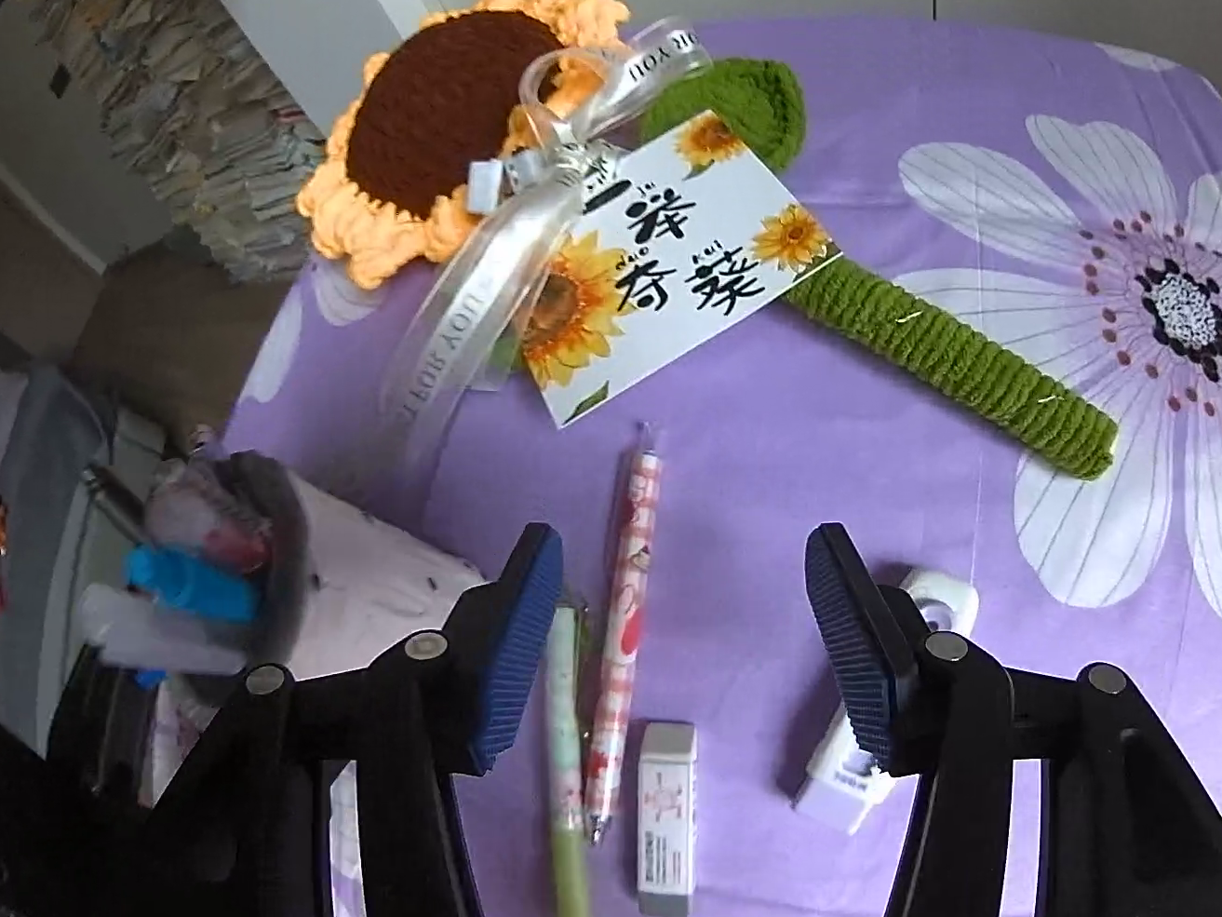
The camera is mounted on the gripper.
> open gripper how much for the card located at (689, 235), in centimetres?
10.3
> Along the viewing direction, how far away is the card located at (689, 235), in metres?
0.193
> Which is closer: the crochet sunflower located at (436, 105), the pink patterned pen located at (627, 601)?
pink patterned pen
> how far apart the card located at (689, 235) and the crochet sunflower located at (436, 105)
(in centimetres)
13.9
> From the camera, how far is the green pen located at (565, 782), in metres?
0.141
